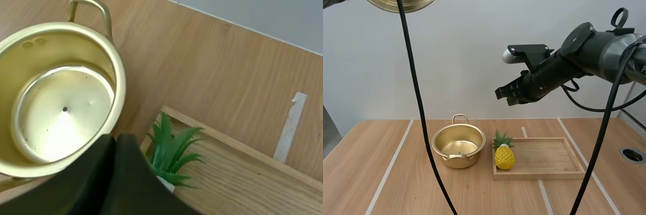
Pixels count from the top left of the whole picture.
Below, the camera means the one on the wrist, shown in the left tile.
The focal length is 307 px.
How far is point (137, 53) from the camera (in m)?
0.395
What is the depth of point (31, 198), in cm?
6.4
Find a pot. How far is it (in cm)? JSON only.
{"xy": [39, 105], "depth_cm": 36.6}
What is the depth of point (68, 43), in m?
0.353
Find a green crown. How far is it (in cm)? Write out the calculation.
Pixel: (172, 149)
Edge pixels: (153, 144), (199, 157)
Apparent size = √((199 − 153)² + (157 − 144)²) = 48 px
Actual size ≈ 4.3 cm
Depth = focal length × actual size / apparent size = 307 × 4.3 / 48 = 27.5 cm
